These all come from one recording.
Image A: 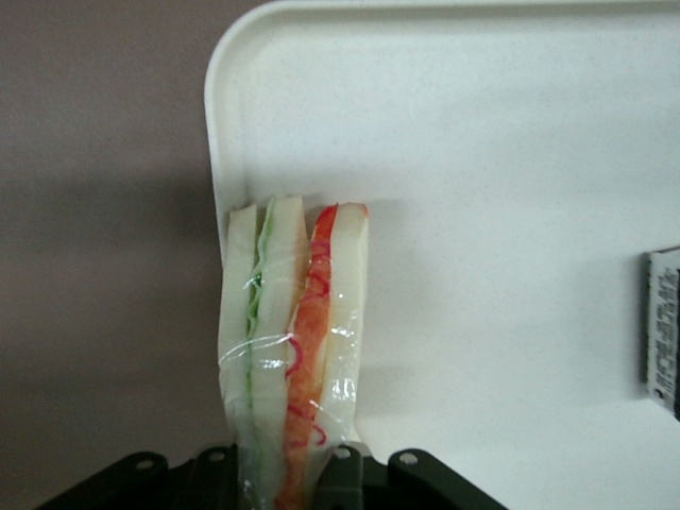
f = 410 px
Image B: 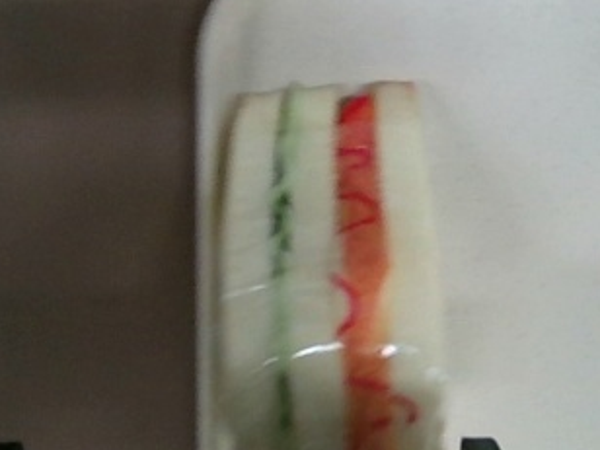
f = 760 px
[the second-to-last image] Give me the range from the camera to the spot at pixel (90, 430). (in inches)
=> Roughly 8 inches from the viewpoint.
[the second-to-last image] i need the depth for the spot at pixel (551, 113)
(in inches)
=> Close to 7 inches.
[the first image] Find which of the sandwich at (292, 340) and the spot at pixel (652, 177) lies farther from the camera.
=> The spot at pixel (652, 177), I'd say.
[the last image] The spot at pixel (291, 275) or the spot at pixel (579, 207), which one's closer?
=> The spot at pixel (291, 275) is nearer the lens.
